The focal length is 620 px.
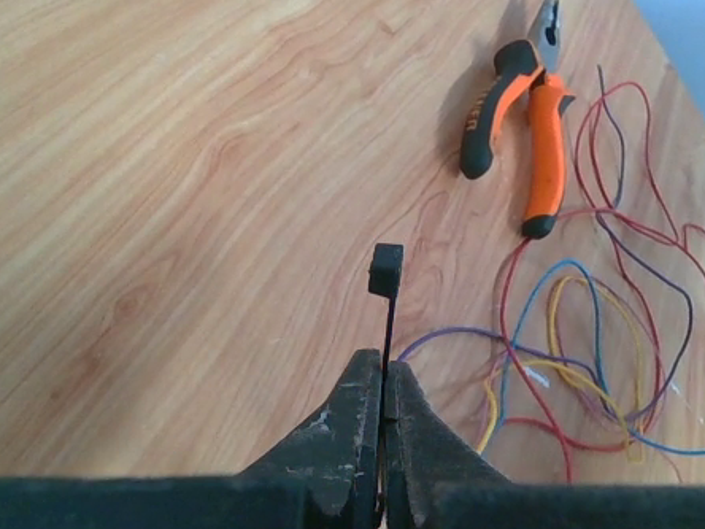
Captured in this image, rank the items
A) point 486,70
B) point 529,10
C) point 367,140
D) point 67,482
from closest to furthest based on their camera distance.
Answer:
point 67,482
point 367,140
point 486,70
point 529,10

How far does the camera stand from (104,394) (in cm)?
15.9

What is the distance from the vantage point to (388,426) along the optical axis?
9.9 cm

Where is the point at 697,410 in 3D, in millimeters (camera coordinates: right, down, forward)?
(215, 91, 369)

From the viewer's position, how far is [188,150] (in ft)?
0.642

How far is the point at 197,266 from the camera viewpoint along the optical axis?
18.6 centimetres

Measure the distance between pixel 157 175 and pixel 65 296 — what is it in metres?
0.046

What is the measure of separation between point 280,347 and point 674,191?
0.364 meters

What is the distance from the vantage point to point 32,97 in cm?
17.0

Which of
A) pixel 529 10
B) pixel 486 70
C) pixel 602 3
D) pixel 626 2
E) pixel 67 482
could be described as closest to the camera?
pixel 67 482

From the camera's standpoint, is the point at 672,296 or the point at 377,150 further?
the point at 672,296

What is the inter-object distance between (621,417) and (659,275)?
0.119 m

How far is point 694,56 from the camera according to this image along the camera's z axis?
569mm

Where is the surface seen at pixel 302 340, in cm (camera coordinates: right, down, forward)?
(-1.6, 2.5, 20.2)

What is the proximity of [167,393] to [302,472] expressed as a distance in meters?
0.100

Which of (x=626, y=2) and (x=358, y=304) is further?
(x=626, y=2)

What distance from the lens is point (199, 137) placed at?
0.655 ft

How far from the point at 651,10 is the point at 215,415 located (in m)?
0.564

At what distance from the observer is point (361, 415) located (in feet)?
0.338

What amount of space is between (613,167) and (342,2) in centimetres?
21.5

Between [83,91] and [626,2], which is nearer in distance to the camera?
[83,91]

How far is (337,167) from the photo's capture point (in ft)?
0.768

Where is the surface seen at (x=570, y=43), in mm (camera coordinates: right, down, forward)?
(142, -143, 400)
